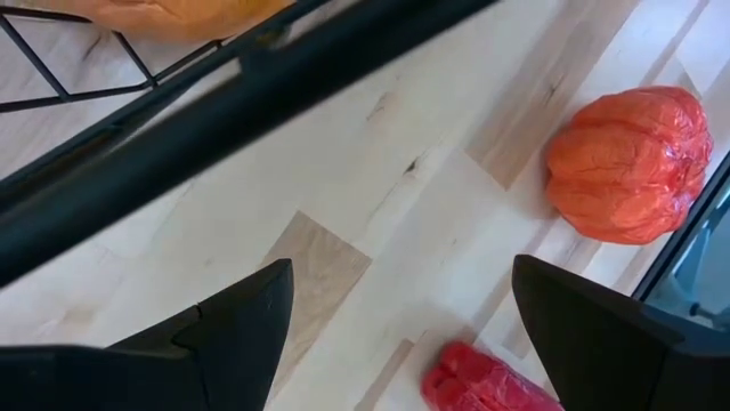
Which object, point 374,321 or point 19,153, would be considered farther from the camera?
point 374,321

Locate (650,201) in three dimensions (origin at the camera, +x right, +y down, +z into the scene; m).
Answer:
(0.130, -0.003, 0.168)

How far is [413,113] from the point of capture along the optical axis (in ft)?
0.59

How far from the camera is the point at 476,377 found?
182 mm

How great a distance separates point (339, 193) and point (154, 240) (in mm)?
81

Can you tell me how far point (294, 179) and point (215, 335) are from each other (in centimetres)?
10.9

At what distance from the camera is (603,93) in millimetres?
217

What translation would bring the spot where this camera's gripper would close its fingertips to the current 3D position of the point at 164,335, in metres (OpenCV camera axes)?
(-0.045, 0.002, -0.047)

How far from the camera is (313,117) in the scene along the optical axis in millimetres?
164

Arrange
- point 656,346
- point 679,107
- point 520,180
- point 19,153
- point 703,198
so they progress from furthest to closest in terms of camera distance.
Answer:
point 703,198
point 520,180
point 679,107
point 19,153
point 656,346

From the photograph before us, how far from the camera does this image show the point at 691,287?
0.925ft

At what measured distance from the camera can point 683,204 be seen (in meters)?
0.18

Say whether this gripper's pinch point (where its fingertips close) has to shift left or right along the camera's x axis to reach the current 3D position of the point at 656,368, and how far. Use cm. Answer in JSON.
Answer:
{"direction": "right", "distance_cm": 3.6}

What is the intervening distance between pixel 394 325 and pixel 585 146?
0.13m

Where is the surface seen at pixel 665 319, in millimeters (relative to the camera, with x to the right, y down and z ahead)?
(54, 20, 67)

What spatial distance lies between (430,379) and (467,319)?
0.04m

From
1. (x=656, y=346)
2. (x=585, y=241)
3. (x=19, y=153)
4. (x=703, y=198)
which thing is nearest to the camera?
(x=656, y=346)

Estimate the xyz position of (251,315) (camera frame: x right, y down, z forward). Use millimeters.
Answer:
(-24, 22, 77)

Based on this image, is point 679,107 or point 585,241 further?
point 585,241

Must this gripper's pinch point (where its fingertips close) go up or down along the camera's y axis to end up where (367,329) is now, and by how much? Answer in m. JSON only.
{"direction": "down", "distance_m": 0.044}

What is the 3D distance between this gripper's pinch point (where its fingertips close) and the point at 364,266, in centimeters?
7.9

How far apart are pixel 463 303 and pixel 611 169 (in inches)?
4.02

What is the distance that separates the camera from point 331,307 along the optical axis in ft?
0.61

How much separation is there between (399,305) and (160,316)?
11.4 cm

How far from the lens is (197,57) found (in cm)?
14.5

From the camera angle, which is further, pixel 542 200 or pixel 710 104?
pixel 710 104

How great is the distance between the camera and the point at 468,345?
20.5 cm
